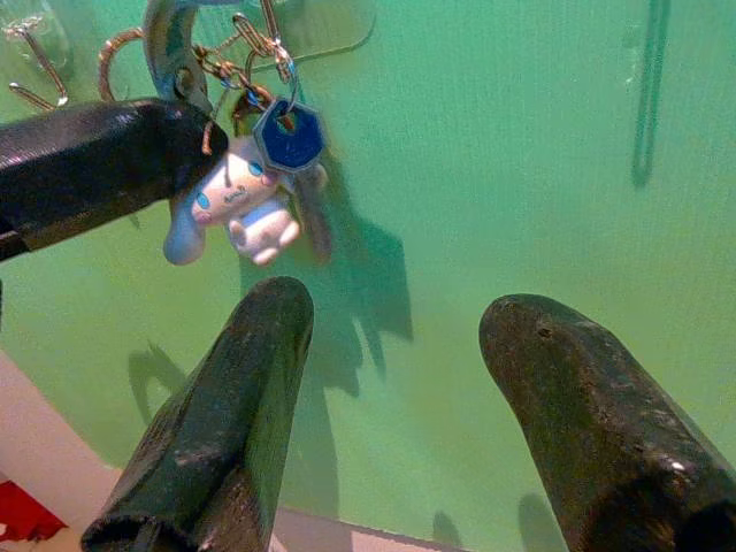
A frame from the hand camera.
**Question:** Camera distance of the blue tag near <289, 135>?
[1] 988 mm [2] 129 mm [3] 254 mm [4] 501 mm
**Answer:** [2] 129 mm

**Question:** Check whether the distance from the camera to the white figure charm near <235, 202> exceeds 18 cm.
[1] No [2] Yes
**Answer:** [1] No

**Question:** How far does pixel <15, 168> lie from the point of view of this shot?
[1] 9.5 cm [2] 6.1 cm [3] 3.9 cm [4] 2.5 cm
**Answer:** [1] 9.5 cm

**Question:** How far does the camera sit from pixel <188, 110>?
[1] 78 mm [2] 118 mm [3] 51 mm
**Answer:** [2] 118 mm

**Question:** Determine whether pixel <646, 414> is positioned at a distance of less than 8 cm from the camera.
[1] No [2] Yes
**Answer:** [2] Yes

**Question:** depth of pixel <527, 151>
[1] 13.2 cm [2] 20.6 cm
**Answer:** [1] 13.2 cm

